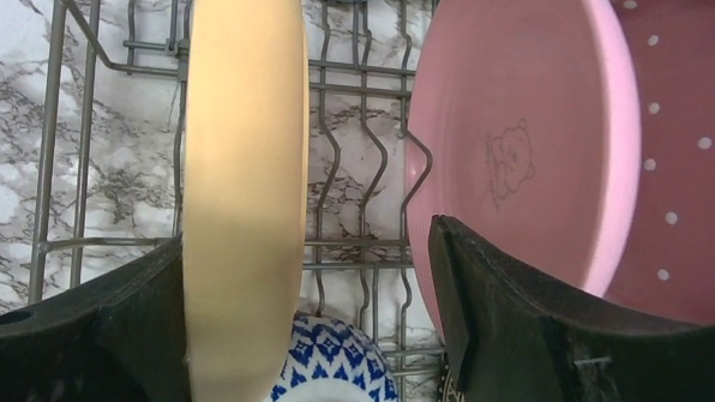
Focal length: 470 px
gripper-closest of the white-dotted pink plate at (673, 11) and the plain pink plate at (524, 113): the plain pink plate
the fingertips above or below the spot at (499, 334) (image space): above
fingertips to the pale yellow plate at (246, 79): 63 millimetres
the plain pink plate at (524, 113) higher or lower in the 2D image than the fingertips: higher
